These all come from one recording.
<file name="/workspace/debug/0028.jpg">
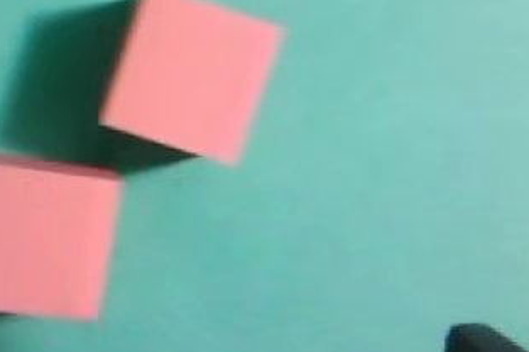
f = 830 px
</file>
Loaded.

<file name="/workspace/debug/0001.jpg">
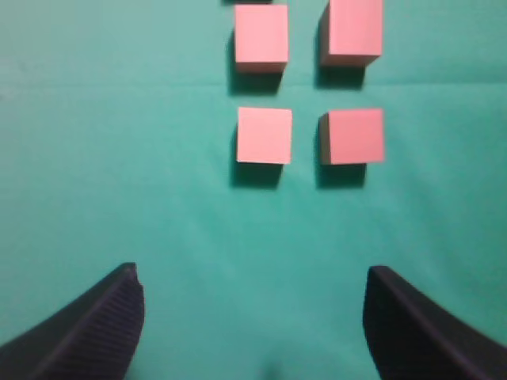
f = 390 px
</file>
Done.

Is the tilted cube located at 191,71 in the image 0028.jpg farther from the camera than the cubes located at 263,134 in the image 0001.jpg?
No.
